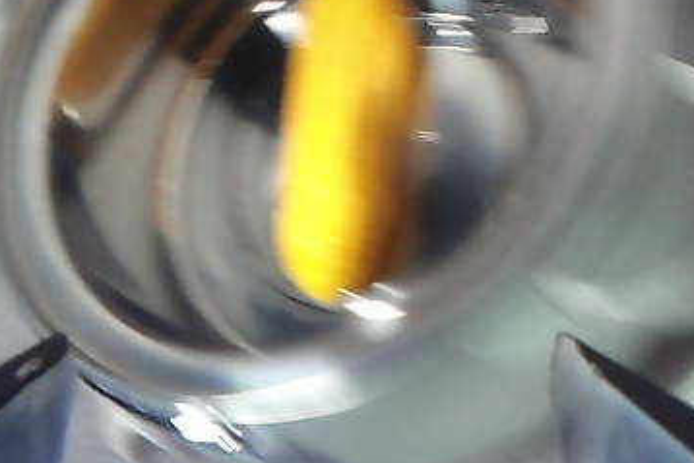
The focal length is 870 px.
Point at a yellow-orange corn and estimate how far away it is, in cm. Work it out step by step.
Location: (349, 132)
Opposite edges: (282, 132), (413, 144)
Span in the image = sqrt((413 - 282)^2 + (144 - 132)^2) = 132 px
Actual span ≈ 5.0 cm
Depth = focal length * actual span / span in the image = 870 * 5.0 / 132 = 33.0 cm
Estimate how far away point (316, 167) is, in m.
0.314
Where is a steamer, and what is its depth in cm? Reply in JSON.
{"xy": [45, 113], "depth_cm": 32.4}
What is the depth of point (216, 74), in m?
0.382
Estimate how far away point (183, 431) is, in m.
0.261
